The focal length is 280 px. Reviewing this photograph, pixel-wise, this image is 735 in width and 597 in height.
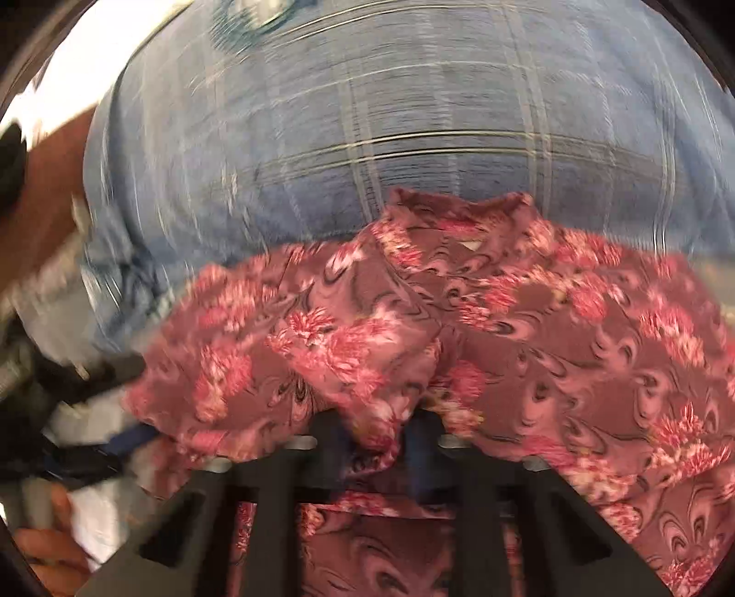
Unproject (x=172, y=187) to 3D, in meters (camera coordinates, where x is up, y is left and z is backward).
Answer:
(0.157, 0.249, -0.262)

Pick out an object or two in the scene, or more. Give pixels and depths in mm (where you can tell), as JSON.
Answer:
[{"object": "garment", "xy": [528, 331]}, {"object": "pillow", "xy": [391, 115], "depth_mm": 193}]

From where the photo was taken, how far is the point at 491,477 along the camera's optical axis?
60 mm

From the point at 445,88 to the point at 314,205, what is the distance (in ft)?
0.53

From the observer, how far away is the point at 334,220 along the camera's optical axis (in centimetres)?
25.3

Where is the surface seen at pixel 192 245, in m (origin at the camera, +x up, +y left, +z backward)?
(0.085, 0.229, -0.298)

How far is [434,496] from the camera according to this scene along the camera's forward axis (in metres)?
0.06

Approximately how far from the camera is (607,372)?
11.2cm

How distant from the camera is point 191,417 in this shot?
0.15 metres

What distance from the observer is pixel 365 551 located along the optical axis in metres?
0.08

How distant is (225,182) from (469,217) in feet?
0.82

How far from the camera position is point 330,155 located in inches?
8.71

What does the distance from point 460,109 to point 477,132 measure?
0.02 meters

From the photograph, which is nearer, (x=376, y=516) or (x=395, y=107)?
(x=376, y=516)

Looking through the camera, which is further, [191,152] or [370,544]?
[191,152]

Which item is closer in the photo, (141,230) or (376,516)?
(376,516)

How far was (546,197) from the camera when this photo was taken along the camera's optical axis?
0.633ft

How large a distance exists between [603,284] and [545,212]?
8.3cm
